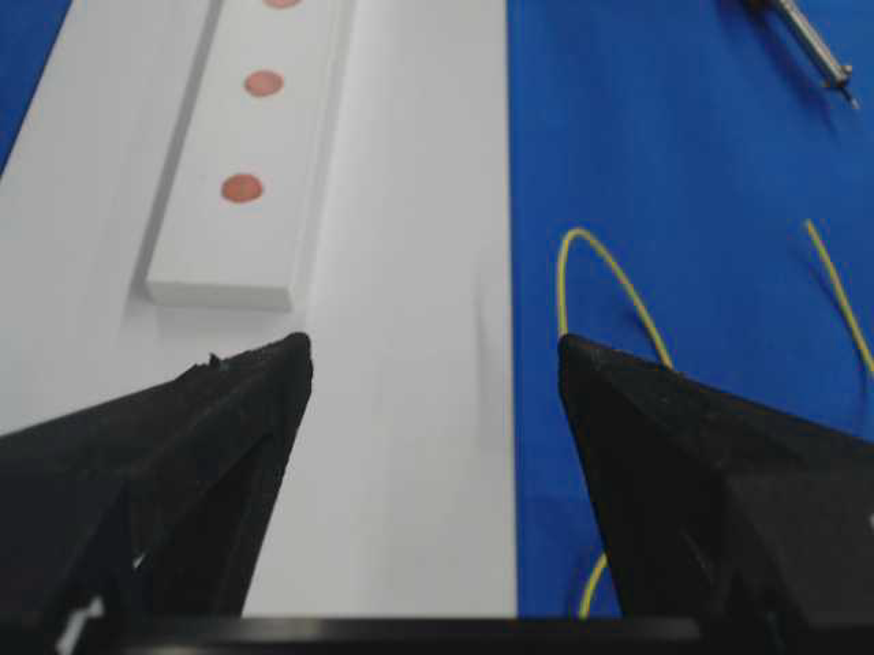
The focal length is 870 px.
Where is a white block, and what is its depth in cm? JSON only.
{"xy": [226, 253], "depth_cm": 33.1}
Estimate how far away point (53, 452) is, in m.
0.083
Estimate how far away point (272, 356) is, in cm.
13.0
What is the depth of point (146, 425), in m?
0.093
